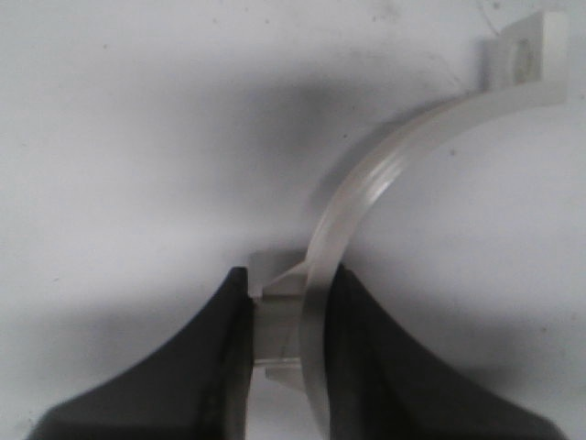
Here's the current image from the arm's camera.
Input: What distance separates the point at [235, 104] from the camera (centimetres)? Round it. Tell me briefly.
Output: The camera sees the point at [235, 104] at a depth of 13 cm.
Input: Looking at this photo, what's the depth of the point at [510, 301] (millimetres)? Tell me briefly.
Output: Relative to the camera, the point at [510, 301] sits at a depth of 141 mm.
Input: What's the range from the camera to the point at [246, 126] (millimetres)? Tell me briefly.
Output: Looking through the camera, the point at [246, 126] is about 129 mm away.
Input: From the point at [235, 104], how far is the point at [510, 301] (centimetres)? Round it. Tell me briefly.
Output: The Euclidean distance from the point at [235, 104] to the point at [510, 301] measures 10 cm.
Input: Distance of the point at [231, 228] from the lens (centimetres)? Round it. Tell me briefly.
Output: The estimated depth of the point at [231, 228] from the camera is 13 cm.
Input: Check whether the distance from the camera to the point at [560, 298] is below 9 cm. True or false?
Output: false
